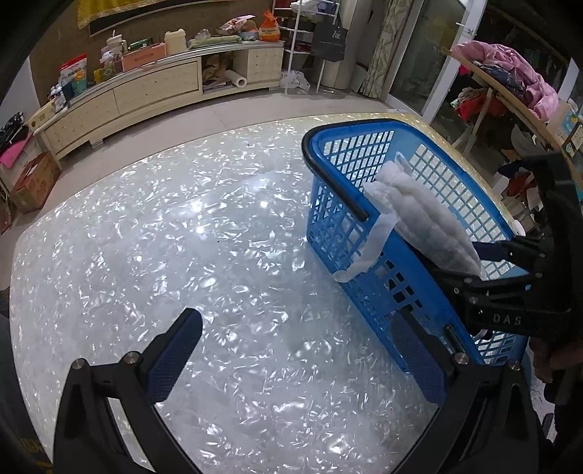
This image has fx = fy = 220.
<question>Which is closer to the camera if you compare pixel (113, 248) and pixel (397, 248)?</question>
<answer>pixel (397, 248)</answer>
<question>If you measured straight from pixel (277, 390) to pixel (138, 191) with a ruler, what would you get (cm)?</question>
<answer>33.4</answer>
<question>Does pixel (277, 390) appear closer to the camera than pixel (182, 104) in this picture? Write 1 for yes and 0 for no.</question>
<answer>1</answer>
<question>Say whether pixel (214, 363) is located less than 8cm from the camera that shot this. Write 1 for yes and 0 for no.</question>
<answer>0</answer>
